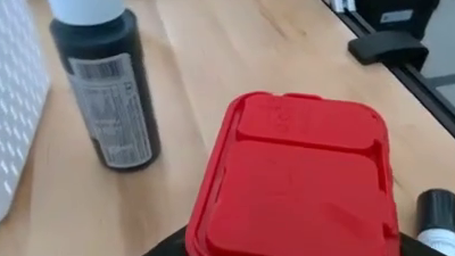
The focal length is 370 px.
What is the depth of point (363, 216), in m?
0.078
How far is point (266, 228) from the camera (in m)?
0.075
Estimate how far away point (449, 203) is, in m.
0.171
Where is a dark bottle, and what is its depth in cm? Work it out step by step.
Location: (93, 27)
Edge pixels: (67, 72), (142, 58)
Size in the image = √((142 - 67)² + (72 - 58)²) = 76 px
Physical size ≈ 3.1 cm
Depth = focal length · physical size / size in the image = 370 · 3.1 / 76 = 15.1 cm
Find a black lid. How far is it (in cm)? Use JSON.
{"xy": [437, 203], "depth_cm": 17.2}
